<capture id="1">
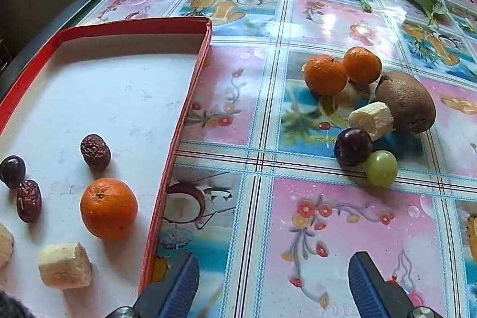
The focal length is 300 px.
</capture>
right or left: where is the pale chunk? right
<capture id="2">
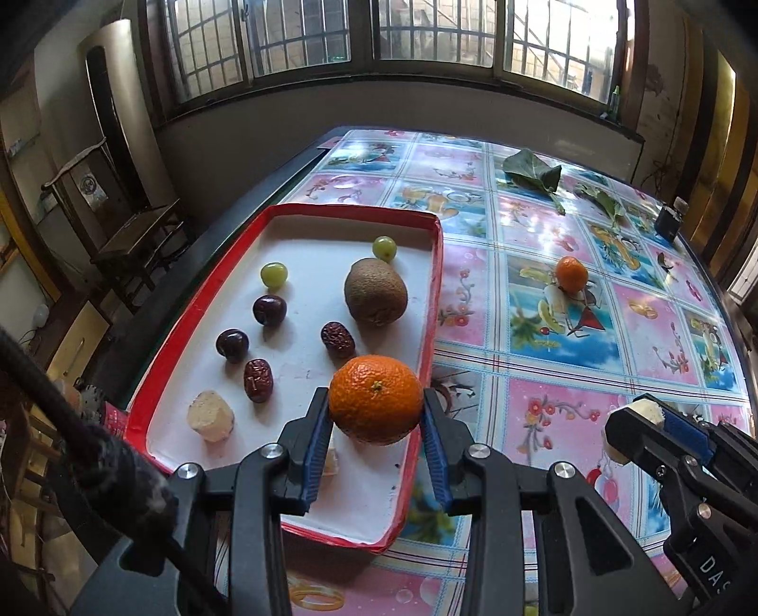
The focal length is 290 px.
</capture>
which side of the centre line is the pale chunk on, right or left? left
